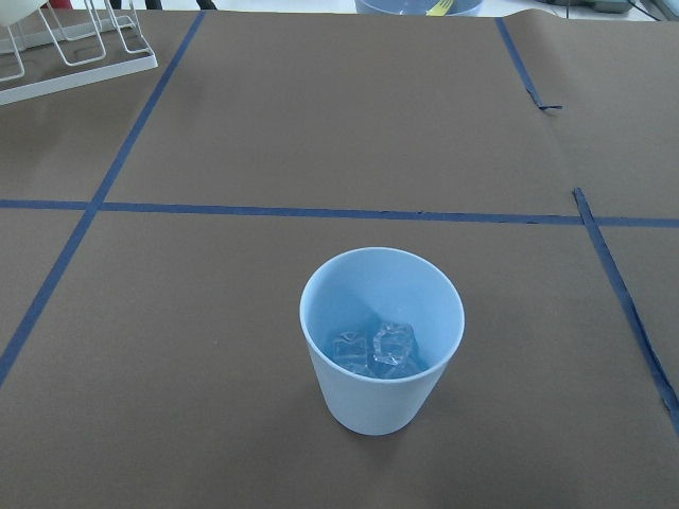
**Question:** Compare point (494, 161) with point (125, 335): which one is closer to the camera?
**Answer:** point (125, 335)

**Question:** Depth to point (589, 146), please.
**Answer:** approximately 465 millimeters

**Question:** Looking at this photo, is point (479, 280) or point (497, 54) farther from where the picture was taken?
**Answer:** point (497, 54)

**Question:** Depth reading at point (117, 338)?
**Answer:** approximately 319 millimeters

**Question:** Based on this photo, what's the distance between point (254, 345) and point (117, 338)?
**Answer:** approximately 89 millimeters

**Question:** How far is point (254, 345) from me, looking through this camera?
**Answer:** approximately 316 millimeters

**Question:** Straight-line distance, point (589, 146) to point (497, 54)?
**Answer:** approximately 194 millimeters

